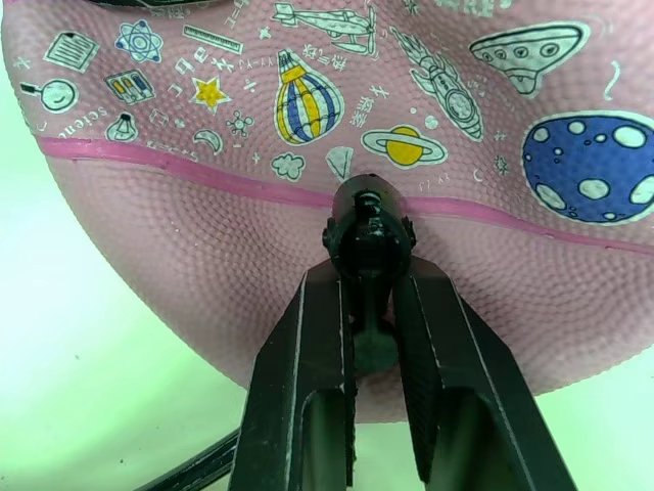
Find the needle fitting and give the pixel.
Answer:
[368, 226]

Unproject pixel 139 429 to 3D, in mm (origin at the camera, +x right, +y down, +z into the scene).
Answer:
(-66, 66, 141)

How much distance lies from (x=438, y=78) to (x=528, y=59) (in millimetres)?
26

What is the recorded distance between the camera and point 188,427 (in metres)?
0.143

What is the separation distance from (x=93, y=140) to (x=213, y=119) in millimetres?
27

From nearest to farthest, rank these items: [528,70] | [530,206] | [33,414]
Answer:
[528,70], [530,206], [33,414]

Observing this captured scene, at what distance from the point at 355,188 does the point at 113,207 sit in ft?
0.175

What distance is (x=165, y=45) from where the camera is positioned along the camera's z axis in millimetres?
97

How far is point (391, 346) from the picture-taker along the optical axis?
87 mm

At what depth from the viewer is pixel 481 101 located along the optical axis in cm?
8.0

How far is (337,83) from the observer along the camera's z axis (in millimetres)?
99

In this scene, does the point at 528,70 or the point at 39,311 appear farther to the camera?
the point at 39,311

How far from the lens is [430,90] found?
0.092 metres

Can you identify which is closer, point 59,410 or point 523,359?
point 523,359

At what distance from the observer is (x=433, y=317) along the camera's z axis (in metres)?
0.070

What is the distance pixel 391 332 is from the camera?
0.282ft

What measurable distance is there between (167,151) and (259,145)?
22 mm

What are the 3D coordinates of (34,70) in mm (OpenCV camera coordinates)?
(-65, -38, 88)
